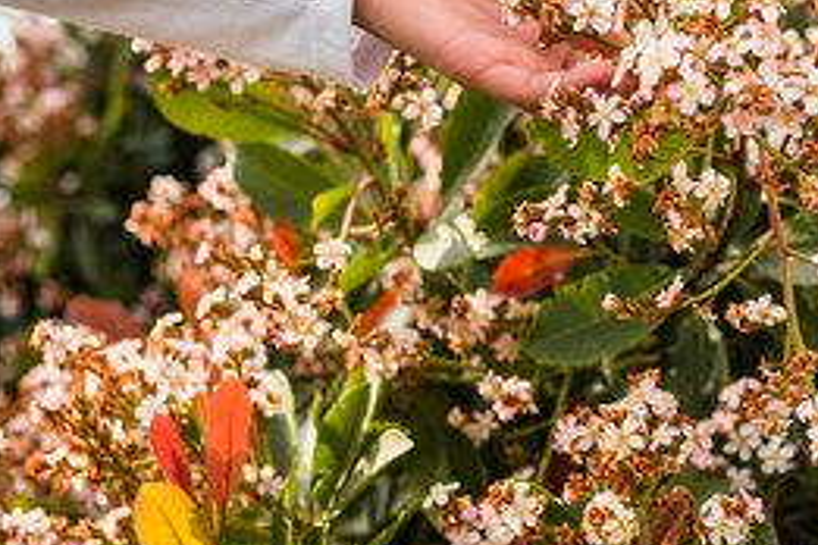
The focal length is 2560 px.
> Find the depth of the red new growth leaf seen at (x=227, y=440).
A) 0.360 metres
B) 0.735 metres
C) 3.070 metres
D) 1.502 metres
D
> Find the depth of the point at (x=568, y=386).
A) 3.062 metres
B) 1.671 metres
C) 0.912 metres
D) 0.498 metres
B
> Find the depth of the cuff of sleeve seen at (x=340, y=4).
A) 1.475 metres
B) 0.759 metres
A
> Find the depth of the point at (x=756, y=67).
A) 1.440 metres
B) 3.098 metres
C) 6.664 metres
A
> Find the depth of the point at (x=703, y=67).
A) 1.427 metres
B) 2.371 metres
A
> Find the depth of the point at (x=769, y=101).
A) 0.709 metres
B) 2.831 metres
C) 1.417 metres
C
